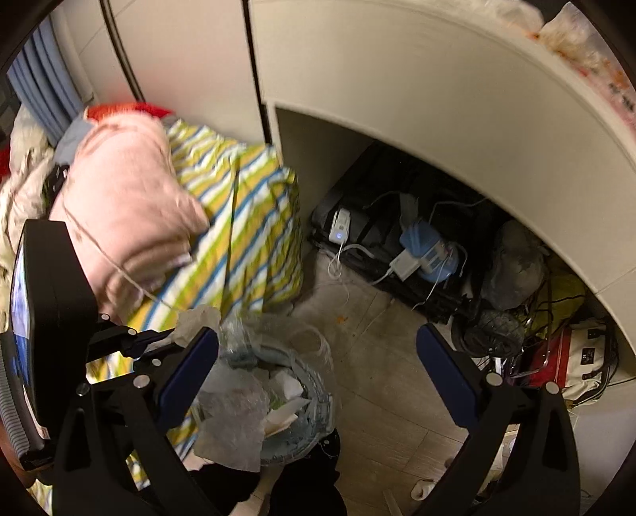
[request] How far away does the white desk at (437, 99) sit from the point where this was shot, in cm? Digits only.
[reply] 17.3
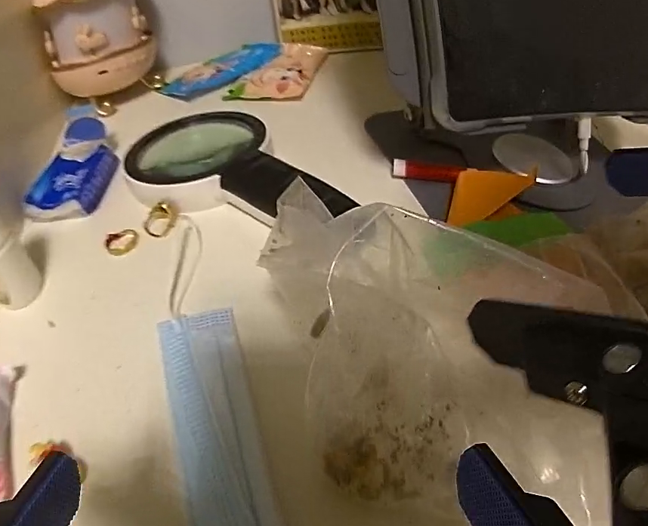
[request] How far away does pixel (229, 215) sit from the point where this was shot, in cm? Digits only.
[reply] 28.7
